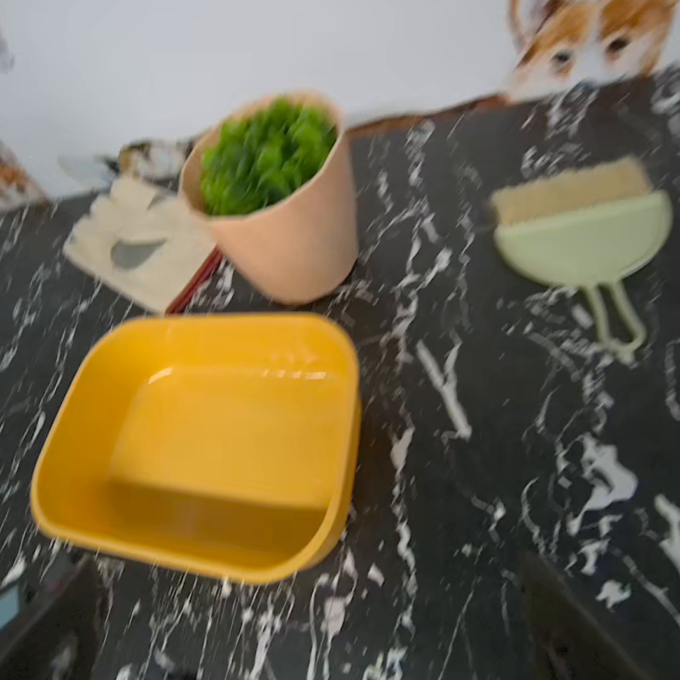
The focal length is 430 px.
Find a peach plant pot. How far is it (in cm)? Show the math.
Pixel: (292, 245)
Edges: (218, 246), (349, 155)
Size in pixels = √((349 − 218)² + (246 − 155)²) = 160 px
Real size ≈ 11.6 cm
Depth = focal length × real size ÷ size in pixels = 430 × 11.6 ÷ 160 = 31.2 cm
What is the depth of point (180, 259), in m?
0.49
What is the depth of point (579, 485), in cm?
26.4
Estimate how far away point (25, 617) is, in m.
0.07
